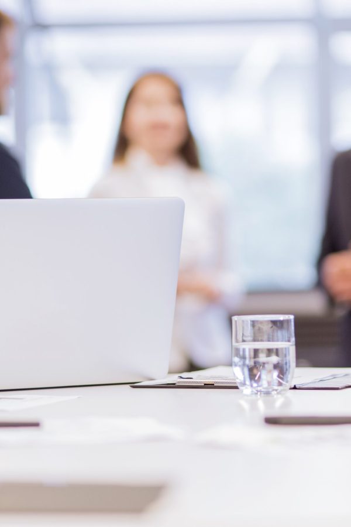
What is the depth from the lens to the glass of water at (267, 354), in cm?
197.3
